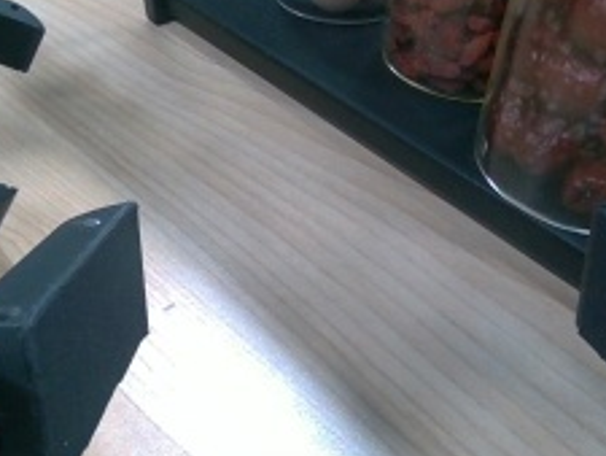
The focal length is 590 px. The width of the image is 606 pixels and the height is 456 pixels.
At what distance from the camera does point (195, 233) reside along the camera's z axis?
0.23 metres

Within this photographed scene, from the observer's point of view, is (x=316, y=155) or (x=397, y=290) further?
(x=316, y=155)

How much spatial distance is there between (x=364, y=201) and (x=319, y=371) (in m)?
0.08

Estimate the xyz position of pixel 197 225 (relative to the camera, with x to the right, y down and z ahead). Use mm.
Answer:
(-42, -1, 236)

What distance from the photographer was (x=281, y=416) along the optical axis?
178 mm

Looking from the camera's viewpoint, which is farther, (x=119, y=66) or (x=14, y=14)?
(x=119, y=66)

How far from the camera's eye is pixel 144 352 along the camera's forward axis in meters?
0.19

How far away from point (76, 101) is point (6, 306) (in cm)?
25.8

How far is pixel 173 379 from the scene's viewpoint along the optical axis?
187 millimetres

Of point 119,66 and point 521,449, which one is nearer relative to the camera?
point 521,449

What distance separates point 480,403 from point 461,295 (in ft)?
0.14

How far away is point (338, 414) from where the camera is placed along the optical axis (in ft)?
0.59

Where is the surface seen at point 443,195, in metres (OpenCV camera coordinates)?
(0.059, -0.014, 0.244)

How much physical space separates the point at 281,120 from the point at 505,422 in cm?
17.4

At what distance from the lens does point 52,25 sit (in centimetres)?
36.2

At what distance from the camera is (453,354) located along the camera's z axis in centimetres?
19.4

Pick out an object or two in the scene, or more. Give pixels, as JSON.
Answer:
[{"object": "shelf", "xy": [351, 76]}]

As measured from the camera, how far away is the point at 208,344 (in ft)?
0.64
